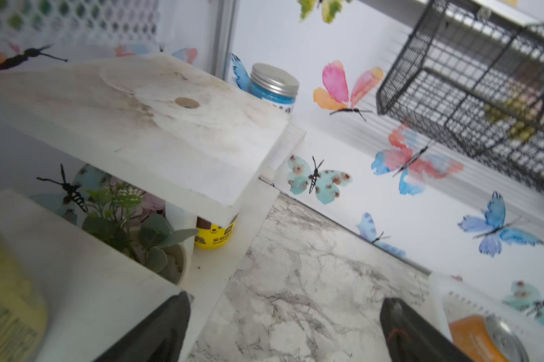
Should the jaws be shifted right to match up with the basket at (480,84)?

Yep

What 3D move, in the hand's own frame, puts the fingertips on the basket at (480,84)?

Right: 28.6cm, then up: 7.9cm, then forward: 27.3cm

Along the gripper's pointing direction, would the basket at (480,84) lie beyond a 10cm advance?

Yep

